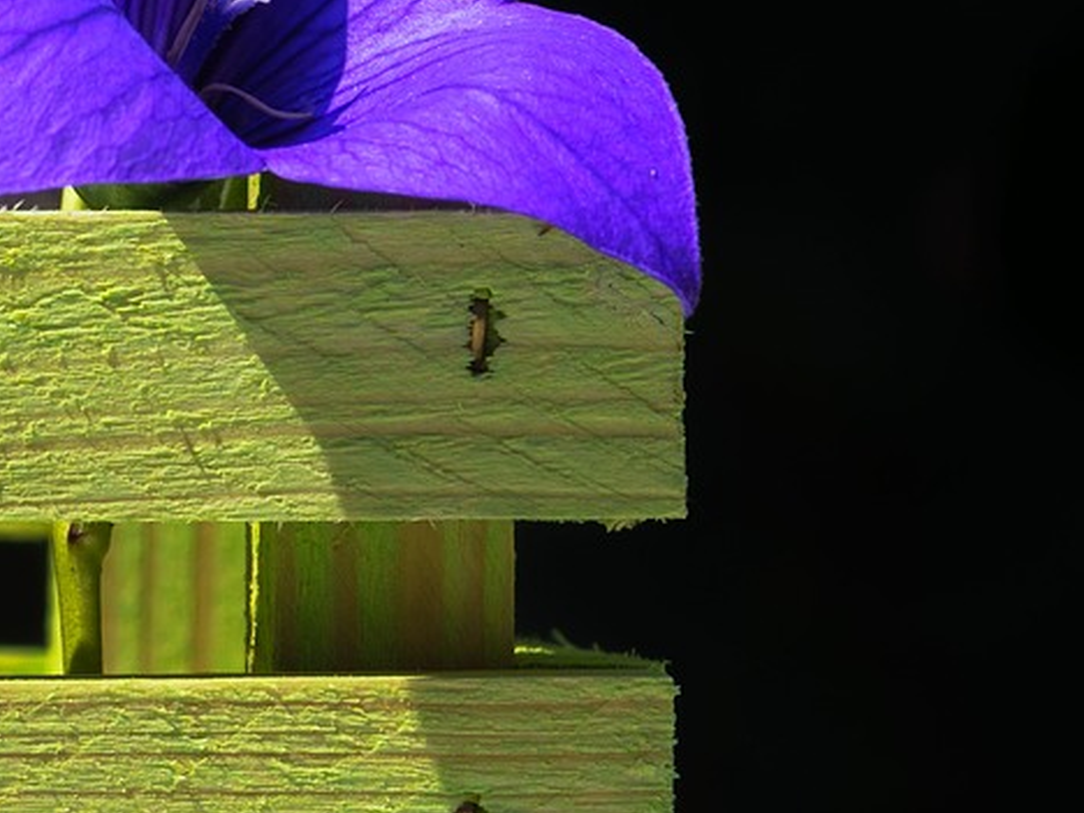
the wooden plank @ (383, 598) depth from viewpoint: 288mm
